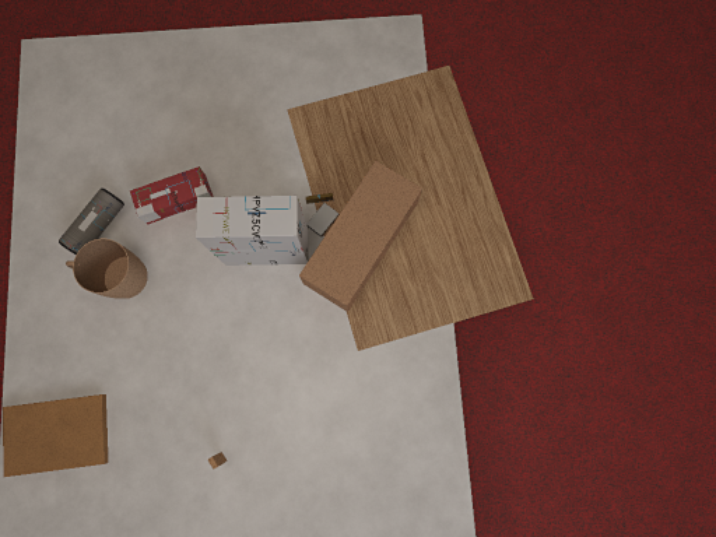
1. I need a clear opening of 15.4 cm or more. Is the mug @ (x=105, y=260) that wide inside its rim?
no
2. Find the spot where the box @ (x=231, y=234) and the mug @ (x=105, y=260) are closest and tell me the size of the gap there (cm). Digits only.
14.6
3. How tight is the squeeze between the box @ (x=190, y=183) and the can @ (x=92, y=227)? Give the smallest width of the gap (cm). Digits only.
2.5
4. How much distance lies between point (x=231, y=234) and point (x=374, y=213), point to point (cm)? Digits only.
27.1
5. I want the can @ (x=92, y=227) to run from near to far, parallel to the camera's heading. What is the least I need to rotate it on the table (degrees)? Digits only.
34
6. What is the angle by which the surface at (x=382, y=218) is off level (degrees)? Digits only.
0
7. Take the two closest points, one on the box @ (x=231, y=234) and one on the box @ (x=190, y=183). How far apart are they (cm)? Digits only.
7.0
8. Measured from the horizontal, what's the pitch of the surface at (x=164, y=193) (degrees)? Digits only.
0
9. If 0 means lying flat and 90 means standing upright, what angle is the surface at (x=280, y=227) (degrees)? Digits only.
0
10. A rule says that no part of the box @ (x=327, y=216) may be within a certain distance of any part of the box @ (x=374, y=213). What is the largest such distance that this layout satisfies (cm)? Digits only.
1.6
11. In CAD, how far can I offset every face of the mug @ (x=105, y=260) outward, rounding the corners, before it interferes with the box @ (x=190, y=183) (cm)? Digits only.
6.4
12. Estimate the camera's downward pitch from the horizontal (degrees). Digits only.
78
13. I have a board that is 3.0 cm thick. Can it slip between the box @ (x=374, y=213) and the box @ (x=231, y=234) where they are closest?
no
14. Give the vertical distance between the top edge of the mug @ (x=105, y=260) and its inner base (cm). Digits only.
11.0
